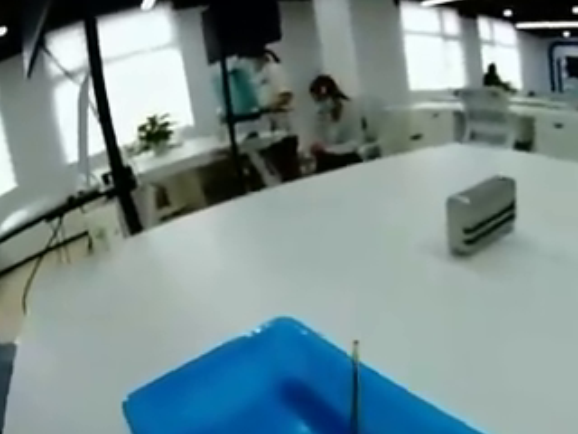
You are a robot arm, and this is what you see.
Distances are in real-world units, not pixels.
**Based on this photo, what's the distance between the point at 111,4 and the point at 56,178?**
6.7 ft

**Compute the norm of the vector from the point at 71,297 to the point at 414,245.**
1.6 ft

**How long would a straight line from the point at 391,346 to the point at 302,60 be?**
15.9 ft

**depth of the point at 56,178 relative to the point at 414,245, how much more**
10.8 ft

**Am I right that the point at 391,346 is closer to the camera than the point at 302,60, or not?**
yes

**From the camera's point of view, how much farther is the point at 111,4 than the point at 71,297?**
10.2 ft

